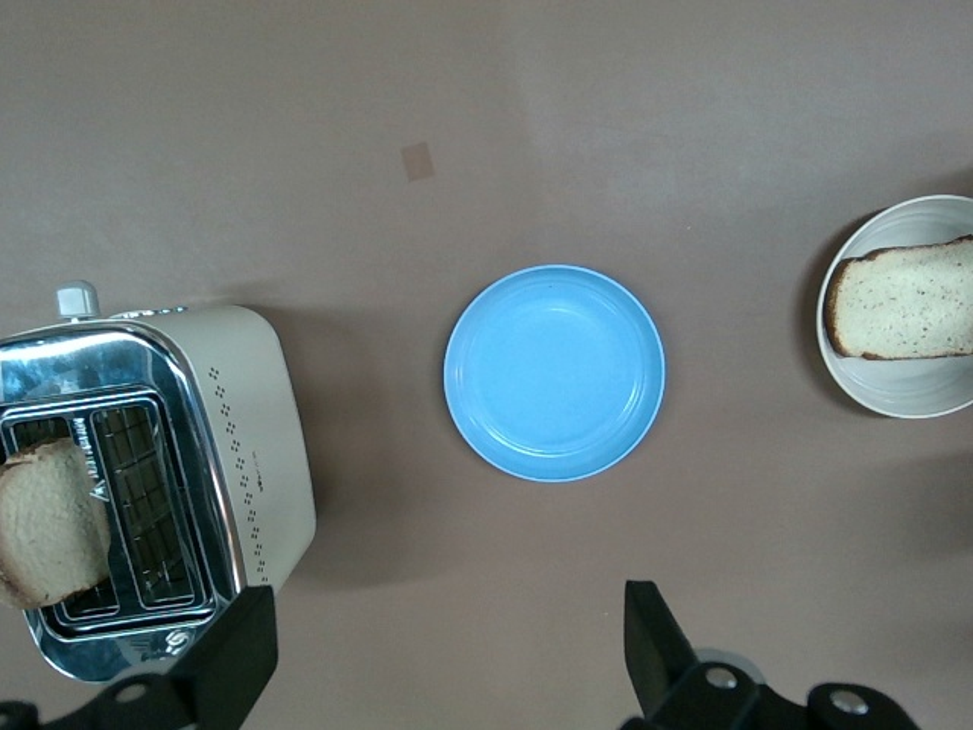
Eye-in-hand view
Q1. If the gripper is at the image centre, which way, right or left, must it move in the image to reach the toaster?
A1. left

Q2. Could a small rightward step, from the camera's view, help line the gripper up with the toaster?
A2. no

